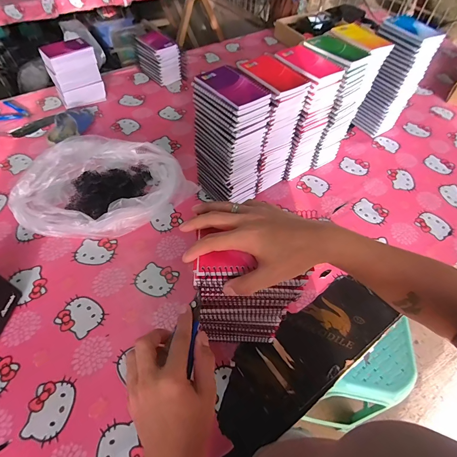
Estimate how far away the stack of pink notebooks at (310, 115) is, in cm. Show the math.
Opposite edges: (297, 45), (307, 170)
Actual size ≈ 31.5 cm
Size in the image = √((307 - 297)² + (170 - 45)²) = 125 px
Focal length ≈ 290 px
Distance = focal length × actual size / size in the image = 290 × 31.5 / 125 = 73.1 cm
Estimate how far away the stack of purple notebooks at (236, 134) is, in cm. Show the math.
Opposite edges: (233, 66), (233, 202)
Actual size ≈ 30.7 cm
Size in the image = 202 - 66 = 136 px
Distance = focal length × actual size / size in the image = 290 × 30.7 / 136 = 65.5 cm
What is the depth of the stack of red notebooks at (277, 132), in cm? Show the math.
Opposite edges: (260, 55), (280, 180)
Actual size ≈ 30.3 cm
Size in the image = √((280 - 260)² + (180 - 55)²) = 127 px
Distance = focal length × actual size / size in the image = 290 × 30.3 / 127 = 69.2 cm
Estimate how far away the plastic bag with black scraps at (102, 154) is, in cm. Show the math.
Opposite edges: (14, 186), (197, 192)
Actual size ≈ 44.5 cm
Size in the image = √((197 - 14)² + (192 - 186)²) = 183 px
Distance = focal length × actual size / size in the image = 290 × 44.5 / 183 = 70.5 cm
